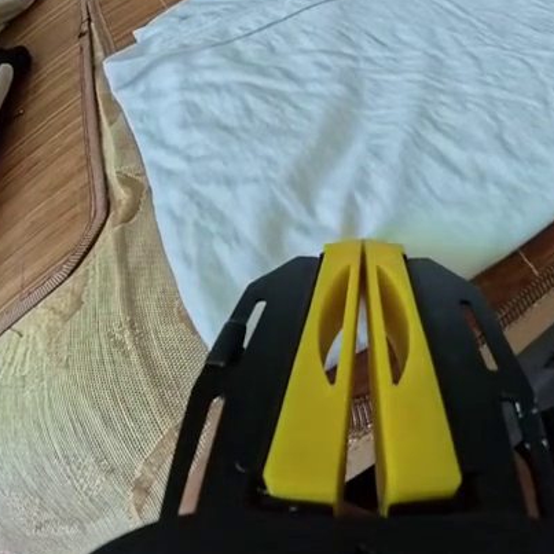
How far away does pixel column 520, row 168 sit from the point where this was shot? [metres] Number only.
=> 0.212
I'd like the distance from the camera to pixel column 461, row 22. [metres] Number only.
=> 0.309
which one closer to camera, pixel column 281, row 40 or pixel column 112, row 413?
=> pixel column 112, row 413
